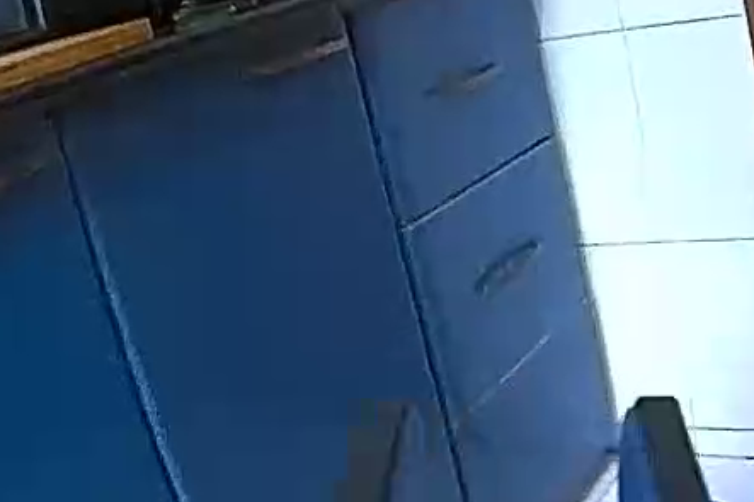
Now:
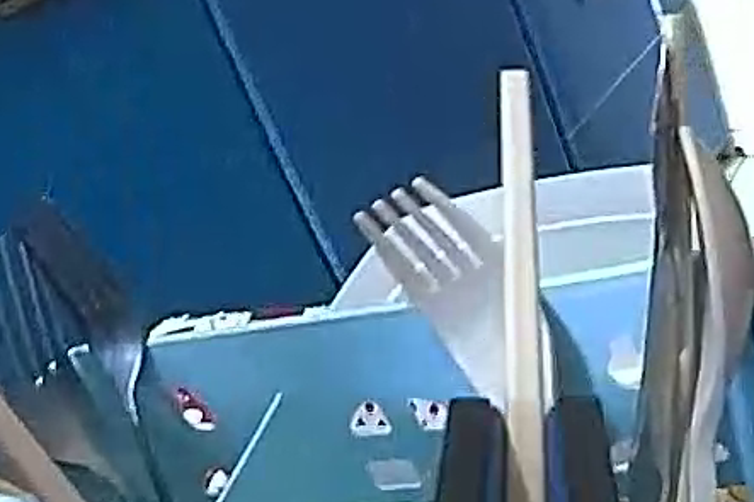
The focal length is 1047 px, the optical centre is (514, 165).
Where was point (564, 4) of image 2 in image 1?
[462, 291]
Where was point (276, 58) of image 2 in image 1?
[159, 320]
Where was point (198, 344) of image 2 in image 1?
out of view
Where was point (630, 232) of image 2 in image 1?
out of view
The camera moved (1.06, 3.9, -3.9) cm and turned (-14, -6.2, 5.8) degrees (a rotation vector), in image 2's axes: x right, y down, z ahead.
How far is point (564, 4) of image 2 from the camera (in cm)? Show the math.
Match in image 1: (462, 291)
Lens distortion: small
Corrected for the turn = (462, 291) rotated by (14, 6.2, -5.8) degrees = (576, 33)
Disparity in y = 33 - 4 = 29 px
Pixels from centre = 33 - 165 = -132 px
Depth = (focal length * move down - pixels from centre * move ahead) / disparity = (1047 * 3.9 - (-132) * (-3.9)) / 29 = (4083.3 - 514.8) / 29 = 3568.5 / 29 = 123.1 cm
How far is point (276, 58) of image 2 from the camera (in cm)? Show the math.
Match in image 1: (159, 320)
Lens distortion: too large to triangulate
Depth: about 88.8 cm
